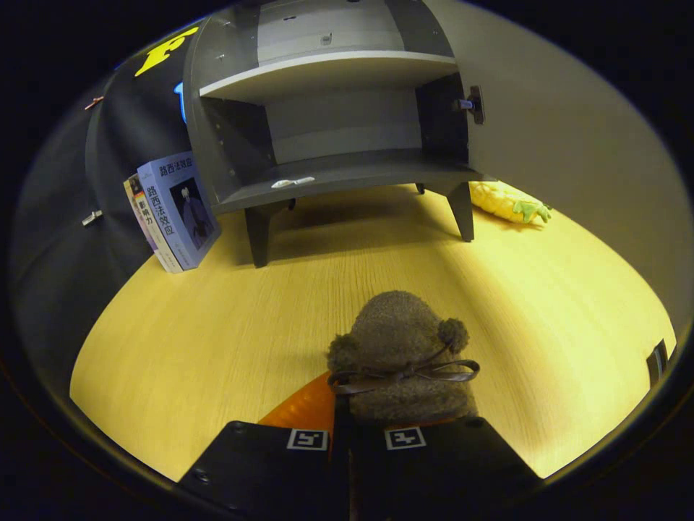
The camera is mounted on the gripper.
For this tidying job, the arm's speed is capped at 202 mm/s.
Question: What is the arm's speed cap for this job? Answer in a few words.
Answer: 202 mm/s

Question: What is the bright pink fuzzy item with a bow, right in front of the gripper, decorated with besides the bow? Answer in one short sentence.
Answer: The fuzzy item is brown, not bright pink, and it has round pom-poms.

Question: Could you estimate how far the brown fuzzy shoe at (400, 359) is from the camera (cm)?
Answer: In camera coordinates, the brown fuzzy shoe at (400, 359) has a depth of 11 centimeters.

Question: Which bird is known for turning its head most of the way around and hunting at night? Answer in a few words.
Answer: An owl

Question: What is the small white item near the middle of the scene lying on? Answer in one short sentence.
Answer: It is lying on the lower shelf of the grey cabinet.

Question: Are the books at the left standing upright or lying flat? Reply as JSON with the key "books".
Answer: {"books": "upright"}

